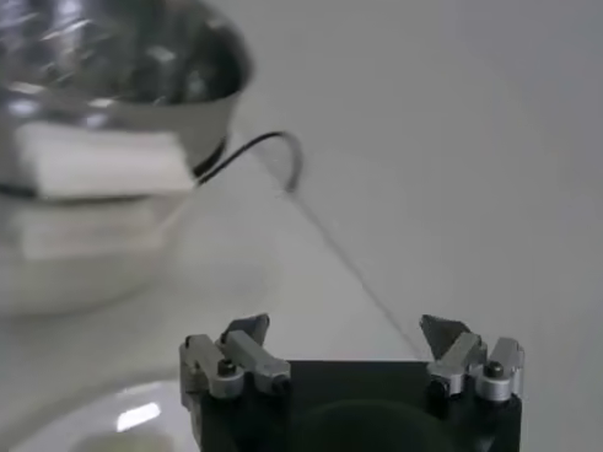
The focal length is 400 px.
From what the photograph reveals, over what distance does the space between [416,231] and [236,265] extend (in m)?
0.220

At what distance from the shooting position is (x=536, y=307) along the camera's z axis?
400mm

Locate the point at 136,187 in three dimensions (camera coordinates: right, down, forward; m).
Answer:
(-0.088, -0.021, 0.222)

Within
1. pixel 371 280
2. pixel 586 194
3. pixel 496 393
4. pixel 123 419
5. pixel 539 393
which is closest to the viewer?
pixel 496 393

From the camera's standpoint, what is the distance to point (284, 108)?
545 millimetres

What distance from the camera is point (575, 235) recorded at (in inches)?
14.37

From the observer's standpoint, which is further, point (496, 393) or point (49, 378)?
point (49, 378)

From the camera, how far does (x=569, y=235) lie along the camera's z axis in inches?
14.53

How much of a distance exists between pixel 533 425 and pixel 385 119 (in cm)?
37.4

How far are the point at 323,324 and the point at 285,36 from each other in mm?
359

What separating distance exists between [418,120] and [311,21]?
179 mm

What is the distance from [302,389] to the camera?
0.488ft

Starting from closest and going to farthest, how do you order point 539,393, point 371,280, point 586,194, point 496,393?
1. point 496,393
2. point 586,194
3. point 539,393
4. point 371,280

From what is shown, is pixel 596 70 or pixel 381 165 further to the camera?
pixel 381 165

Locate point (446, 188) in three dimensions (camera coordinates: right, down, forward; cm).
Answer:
(16.6, -4.3, 44.8)

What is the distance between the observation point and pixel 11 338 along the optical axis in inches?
12.36

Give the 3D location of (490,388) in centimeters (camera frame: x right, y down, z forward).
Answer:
(6.9, 5.9, 14.1)

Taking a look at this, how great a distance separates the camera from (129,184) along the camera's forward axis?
219 millimetres

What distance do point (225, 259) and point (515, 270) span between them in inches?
12.19

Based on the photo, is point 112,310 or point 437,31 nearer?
point 112,310

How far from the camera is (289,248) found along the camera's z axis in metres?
0.483

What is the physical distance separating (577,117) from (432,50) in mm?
156

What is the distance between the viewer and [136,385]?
0.317 m
